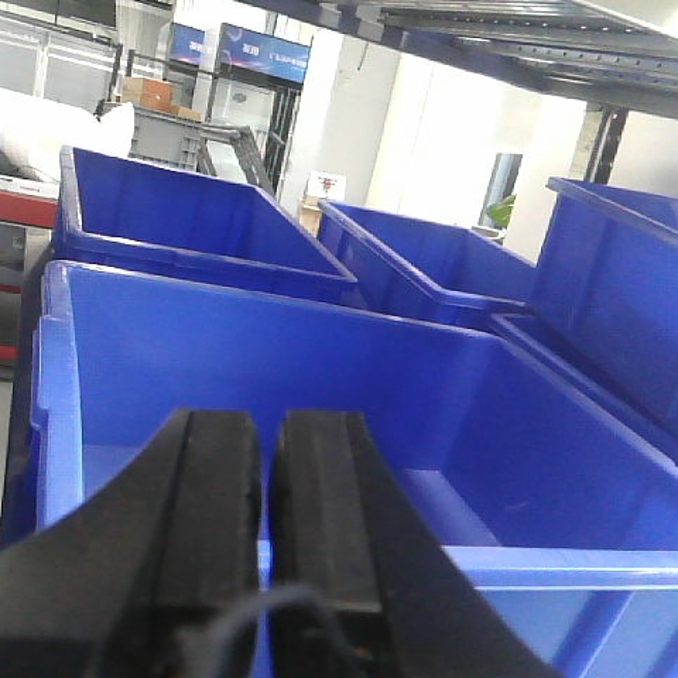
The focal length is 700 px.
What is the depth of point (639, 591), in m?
0.405
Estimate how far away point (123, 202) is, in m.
1.165
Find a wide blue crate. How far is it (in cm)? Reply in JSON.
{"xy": [557, 572], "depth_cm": 36.5}
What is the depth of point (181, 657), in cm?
7.0
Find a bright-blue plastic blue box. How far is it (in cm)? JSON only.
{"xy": [136, 215], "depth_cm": 117.3}
